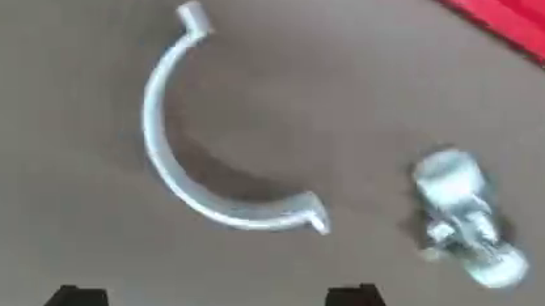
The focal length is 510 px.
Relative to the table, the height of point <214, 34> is 0.0 centimeters.
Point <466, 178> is 3.8 centimeters above the table.
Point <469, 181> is 4.0 centimeters above the table.
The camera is 36.2 centimeters above the table.
